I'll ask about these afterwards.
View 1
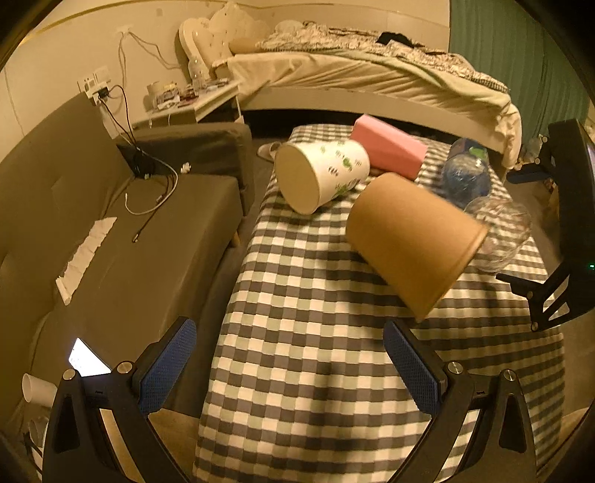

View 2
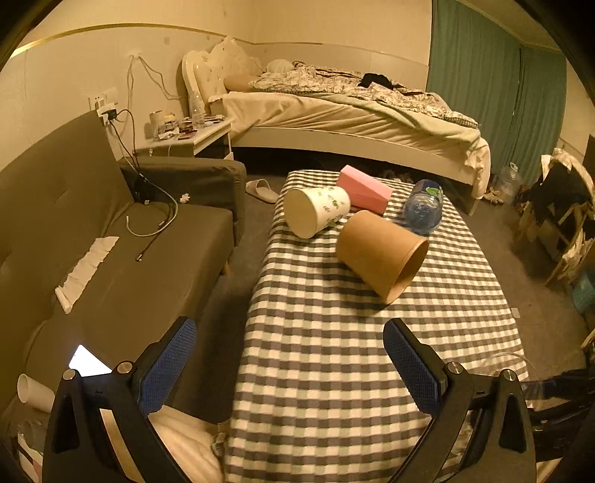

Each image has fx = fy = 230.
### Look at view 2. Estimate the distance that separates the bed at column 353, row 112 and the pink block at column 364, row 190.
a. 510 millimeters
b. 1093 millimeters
b

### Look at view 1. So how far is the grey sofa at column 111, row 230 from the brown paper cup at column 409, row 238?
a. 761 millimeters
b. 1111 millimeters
a

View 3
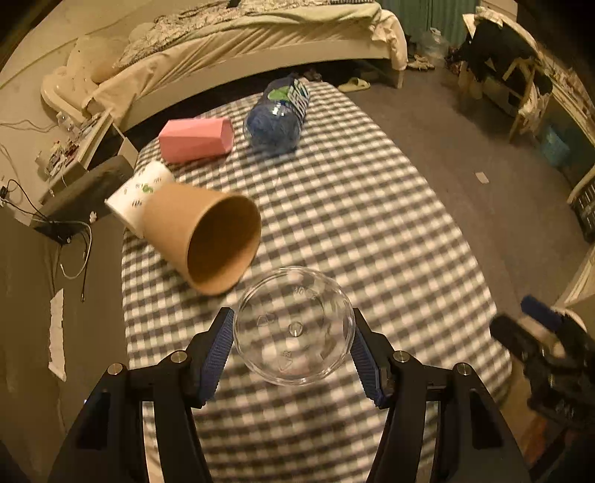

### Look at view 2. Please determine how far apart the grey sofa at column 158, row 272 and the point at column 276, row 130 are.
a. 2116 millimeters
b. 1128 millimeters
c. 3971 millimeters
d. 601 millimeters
b

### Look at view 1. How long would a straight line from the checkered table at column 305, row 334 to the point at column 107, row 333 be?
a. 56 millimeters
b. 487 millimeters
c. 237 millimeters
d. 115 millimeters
b

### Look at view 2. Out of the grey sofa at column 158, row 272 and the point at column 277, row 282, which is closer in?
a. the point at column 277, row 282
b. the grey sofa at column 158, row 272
a

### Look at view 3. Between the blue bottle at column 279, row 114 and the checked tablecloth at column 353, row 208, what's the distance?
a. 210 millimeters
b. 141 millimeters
b

